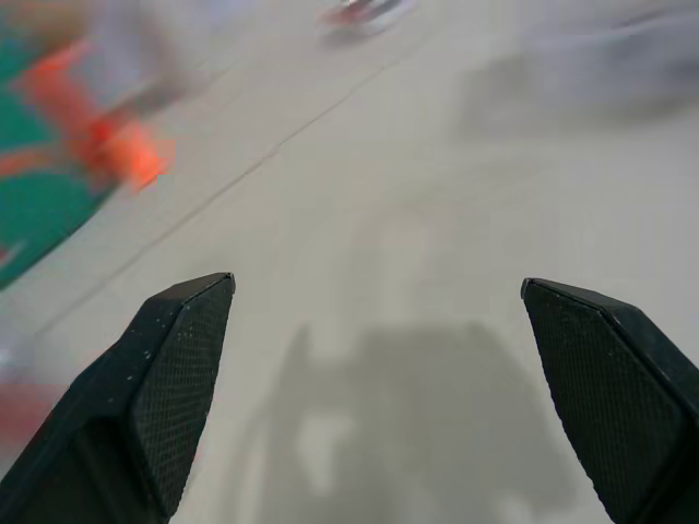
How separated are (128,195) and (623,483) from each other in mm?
437

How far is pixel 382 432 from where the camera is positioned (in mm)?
170

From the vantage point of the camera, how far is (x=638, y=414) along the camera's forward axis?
65mm

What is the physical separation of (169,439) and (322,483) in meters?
0.115

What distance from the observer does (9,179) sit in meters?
0.325

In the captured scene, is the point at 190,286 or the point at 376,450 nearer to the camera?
the point at 190,286

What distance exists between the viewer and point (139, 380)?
0.061m

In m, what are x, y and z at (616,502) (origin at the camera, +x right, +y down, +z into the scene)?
(0.044, 0.039, 0.069)

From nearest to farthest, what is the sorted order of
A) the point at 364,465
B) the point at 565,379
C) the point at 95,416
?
the point at 95,416 < the point at 565,379 < the point at 364,465

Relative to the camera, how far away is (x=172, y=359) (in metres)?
0.069

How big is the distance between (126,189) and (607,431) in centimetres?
42.5

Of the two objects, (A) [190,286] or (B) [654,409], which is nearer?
(B) [654,409]

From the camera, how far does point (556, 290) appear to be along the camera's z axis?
0.091m

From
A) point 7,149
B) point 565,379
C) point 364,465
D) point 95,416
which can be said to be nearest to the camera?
point 95,416

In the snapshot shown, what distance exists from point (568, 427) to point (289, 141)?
331 mm

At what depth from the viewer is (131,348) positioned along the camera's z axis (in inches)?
2.58

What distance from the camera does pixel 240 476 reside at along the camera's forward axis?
18.0 cm

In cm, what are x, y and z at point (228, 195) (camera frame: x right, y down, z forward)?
(-9.7, -5.4, 34.6)

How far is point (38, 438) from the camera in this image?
5.5 cm

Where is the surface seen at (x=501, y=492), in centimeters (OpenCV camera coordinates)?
(4.7, 7.1, 13.1)

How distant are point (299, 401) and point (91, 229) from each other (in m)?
0.311

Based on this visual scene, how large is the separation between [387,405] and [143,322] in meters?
0.127

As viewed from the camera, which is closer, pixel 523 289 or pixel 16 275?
pixel 523 289
